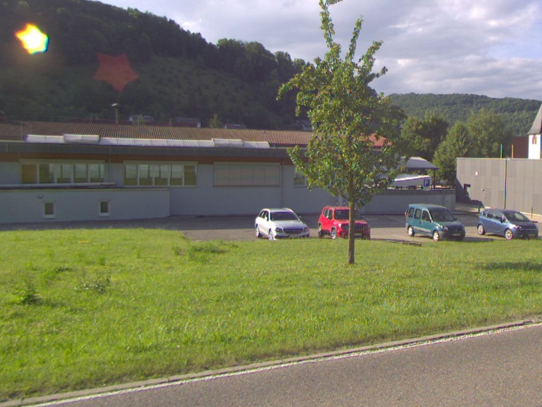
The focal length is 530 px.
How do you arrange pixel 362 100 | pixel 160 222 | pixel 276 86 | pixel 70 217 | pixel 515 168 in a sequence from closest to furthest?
pixel 276 86, pixel 362 100, pixel 160 222, pixel 70 217, pixel 515 168

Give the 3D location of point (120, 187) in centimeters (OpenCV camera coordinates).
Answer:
(-962, -102, 3654)

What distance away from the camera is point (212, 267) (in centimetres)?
1267

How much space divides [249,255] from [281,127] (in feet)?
170

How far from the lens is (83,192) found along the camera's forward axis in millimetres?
35850

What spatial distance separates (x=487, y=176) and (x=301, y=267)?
45.9 meters

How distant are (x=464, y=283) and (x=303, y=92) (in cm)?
665

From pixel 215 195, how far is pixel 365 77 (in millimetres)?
27558

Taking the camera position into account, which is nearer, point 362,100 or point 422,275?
point 422,275

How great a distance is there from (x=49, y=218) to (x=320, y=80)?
86.0ft

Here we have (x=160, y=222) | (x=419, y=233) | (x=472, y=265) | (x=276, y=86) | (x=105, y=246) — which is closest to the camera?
(x=472, y=265)

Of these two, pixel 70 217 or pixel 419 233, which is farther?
pixel 70 217

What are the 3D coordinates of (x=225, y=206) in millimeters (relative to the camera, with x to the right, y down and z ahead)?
(-3196, 223, 40044)

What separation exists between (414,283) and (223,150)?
99.6ft

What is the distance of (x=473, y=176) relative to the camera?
2155 inches

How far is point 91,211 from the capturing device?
118ft

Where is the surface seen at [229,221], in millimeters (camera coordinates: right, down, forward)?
(-2468, 1081, 33764)

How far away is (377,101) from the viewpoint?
46.4 feet

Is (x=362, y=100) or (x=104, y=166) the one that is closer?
(x=362, y=100)

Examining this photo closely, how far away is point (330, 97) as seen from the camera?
11743 mm

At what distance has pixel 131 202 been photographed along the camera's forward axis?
3685 cm

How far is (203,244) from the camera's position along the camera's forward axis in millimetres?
18798

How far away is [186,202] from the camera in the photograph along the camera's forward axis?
3932 centimetres
